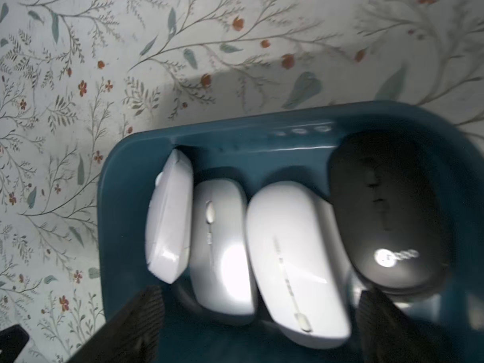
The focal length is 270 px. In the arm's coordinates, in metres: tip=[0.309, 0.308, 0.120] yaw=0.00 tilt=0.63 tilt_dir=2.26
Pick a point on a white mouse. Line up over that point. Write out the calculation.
White mouse: at (294, 263)
Where the gripper would land: (321, 233)
Error right in the picture ≈ -0.016 m
Error up in the picture ≈ -0.019 m
Picture right, in the arm's axes = (cos(yaw), sin(yaw)) = (cos(0.00), sin(0.00)) = (1.000, 0.000)
Picture up, in the arm's axes = (-sin(yaw), cos(yaw)) = (0.000, 1.000)
Move = error right × picture right + error up × picture up = -0.016 × (1.000, 0.000) + (-0.019) × (0.000, 1.000) = (-0.016, -0.019) m
Goal = tip + move = (0.309, 0.308) + (-0.016, -0.019) = (0.293, 0.289) m
Distance to move = √((-0.016)² + (-0.019)²) = 0.025 m
Lined up before the move (within 0.02 m)? 0.025 ≥ 0.02, so no
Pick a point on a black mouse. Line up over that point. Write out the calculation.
Black mouse: at (387, 217)
Where the gripper would land: (321, 233)
Error right in the picture ≈ 0.039 m
Error up in the picture ≈ 0.013 m
Picture right, in the arm's axes = (cos(yaw), sin(yaw)) = (cos(0.00), sin(0.00)) = (1.000, 0.000)
Picture up, in the arm's axes = (-sin(yaw), cos(yaw)) = (0.000, 1.000)
Move = error right × picture right + error up × picture up = 0.039 × (1.000, 0.000) + 0.013 × (0.000, 1.000) = (0.039, 0.013) m
Goal = tip + move = (0.309, 0.308) + (0.039, 0.013) = (0.348, 0.321) m
Distance to move = √(0.039² + 0.013²) = 0.041 m
Lined up before the move (within 0.02 m)? 0.041 ≥ 0.02, so no
